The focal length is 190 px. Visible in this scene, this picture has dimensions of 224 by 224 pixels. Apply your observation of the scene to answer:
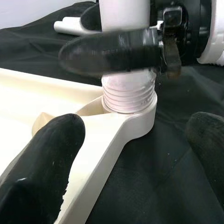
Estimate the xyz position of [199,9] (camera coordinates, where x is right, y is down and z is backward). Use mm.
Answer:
(54, -64, -115)

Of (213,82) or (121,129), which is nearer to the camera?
(121,129)

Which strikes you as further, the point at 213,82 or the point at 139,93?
the point at 213,82

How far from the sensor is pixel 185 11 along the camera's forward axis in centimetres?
11.6

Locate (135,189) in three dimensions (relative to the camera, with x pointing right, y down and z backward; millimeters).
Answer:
(20, 65, -158)

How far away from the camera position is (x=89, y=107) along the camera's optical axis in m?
0.195

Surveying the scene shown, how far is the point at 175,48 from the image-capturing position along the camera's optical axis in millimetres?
114

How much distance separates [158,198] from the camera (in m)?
0.150

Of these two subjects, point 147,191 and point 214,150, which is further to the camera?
point 147,191

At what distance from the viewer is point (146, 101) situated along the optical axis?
0.576ft

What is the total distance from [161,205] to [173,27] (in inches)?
5.10

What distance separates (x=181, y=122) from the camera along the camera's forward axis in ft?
0.691

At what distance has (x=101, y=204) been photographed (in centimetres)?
15.1

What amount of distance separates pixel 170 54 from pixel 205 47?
36 millimetres

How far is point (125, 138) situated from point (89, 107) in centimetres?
4.8

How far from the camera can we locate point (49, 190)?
6.2 centimetres

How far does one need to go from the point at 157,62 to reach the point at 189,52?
0.036 meters
